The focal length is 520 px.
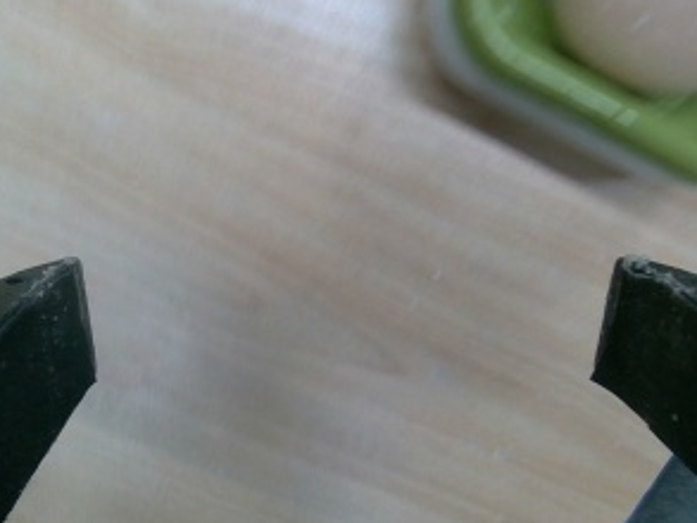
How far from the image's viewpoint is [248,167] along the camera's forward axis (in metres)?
0.15

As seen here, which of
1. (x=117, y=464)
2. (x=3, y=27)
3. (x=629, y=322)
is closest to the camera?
(x=629, y=322)

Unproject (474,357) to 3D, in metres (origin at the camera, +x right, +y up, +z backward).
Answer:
(0.040, -0.031, -0.167)

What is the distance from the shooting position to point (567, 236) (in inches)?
6.23

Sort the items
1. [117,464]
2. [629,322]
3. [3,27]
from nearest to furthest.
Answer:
1. [629,322]
2. [3,27]
3. [117,464]

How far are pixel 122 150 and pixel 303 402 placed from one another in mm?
95

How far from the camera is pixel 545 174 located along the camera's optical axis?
0.15m

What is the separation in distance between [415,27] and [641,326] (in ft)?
0.32

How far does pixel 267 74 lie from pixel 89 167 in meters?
0.06

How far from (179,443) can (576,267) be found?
138 mm

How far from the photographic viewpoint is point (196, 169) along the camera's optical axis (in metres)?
0.14

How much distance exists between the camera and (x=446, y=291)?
0.528ft

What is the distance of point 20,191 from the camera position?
14.2 centimetres

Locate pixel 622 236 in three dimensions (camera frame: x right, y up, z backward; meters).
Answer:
(0.081, 0.007, -0.159)

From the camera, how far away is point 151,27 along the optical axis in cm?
13.4

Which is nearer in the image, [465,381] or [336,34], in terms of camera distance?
[336,34]

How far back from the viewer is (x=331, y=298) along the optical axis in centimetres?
15.8

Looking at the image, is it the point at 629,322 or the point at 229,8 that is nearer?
the point at 629,322

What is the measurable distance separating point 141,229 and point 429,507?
0.13 metres

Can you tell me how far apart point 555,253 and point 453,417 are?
6.2cm

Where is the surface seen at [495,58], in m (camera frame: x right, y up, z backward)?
(0.031, 0.043, -0.111)

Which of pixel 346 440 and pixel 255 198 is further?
pixel 346 440

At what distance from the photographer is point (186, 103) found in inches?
5.52
